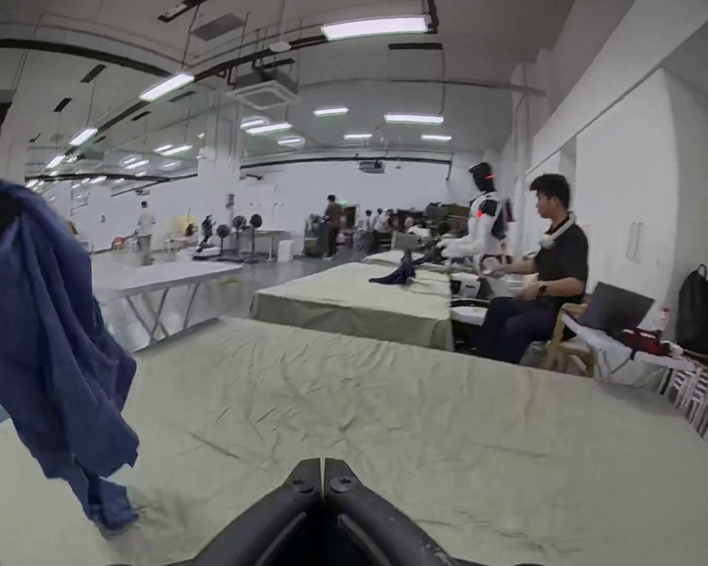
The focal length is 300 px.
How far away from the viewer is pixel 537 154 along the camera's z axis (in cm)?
430.1

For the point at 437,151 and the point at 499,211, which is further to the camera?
the point at 437,151

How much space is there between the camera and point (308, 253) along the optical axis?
749.2cm

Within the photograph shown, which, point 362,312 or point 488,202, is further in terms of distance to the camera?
point 488,202

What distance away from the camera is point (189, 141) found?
23.929ft

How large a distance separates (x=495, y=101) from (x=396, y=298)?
6591mm

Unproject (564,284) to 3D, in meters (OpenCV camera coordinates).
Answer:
(1.105, -0.035, 1.346)

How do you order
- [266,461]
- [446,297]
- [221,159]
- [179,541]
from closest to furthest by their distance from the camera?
[179,541]
[266,461]
[446,297]
[221,159]

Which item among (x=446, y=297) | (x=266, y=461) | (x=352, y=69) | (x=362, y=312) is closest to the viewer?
(x=266, y=461)

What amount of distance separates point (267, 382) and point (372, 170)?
7.540m

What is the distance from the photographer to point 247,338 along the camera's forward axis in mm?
1012

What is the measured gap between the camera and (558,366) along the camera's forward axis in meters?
1.356

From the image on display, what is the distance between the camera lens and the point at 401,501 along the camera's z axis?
1.312 ft

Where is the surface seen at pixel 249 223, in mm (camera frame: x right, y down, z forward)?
(-2512, -1508, 7007)

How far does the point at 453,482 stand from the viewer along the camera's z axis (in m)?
0.441

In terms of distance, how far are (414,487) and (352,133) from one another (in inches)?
346.58

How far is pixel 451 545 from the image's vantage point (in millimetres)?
311

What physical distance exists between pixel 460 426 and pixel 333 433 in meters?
0.296

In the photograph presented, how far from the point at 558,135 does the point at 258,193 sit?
6484 millimetres

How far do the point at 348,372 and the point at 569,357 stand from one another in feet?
4.294

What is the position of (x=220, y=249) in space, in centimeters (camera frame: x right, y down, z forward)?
(-325.8, -92.0, 695.8)

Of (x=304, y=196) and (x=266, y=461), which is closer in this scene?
(x=266, y=461)

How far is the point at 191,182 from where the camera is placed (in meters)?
7.254
